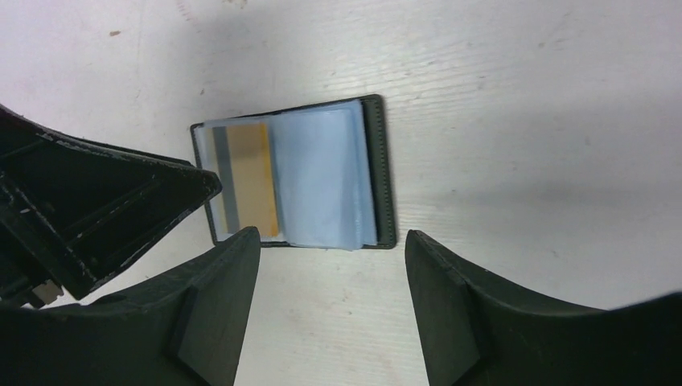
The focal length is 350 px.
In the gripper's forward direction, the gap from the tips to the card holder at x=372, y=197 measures 2.7 inches.
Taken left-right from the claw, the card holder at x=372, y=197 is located 1.0 inches to the right.
